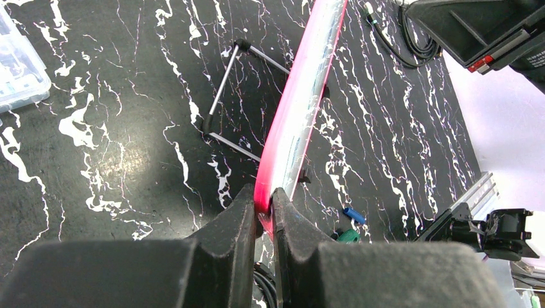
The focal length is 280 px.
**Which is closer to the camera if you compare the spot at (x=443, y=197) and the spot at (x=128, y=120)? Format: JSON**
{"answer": "spot at (x=128, y=120)"}

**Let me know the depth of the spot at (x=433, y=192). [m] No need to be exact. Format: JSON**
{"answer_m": 0.61}

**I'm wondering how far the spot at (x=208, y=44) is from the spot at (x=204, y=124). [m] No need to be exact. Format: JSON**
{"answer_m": 0.11}

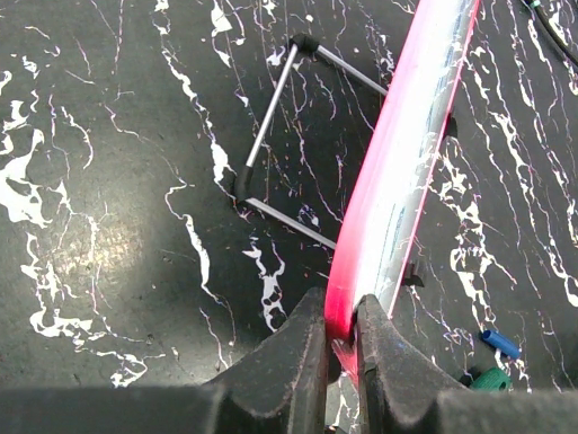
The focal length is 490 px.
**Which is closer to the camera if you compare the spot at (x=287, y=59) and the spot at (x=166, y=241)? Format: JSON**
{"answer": "spot at (x=166, y=241)"}

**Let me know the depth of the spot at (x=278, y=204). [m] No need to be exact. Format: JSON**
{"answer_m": 0.37}

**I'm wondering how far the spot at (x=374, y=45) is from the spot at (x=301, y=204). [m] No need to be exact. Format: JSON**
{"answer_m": 0.17}

